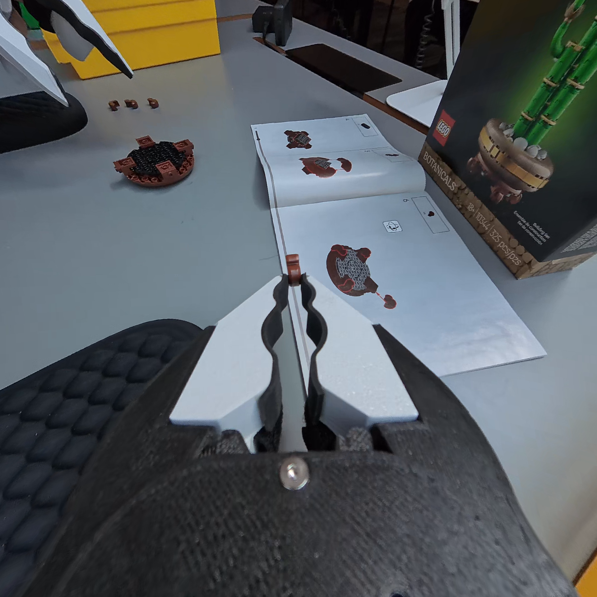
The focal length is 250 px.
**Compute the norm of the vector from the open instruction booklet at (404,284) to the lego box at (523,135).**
13.9 centimeters

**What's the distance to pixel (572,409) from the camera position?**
16.4 centimeters

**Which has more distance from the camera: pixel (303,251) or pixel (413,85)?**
pixel (413,85)

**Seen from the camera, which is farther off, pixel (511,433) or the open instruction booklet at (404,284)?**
the open instruction booklet at (404,284)

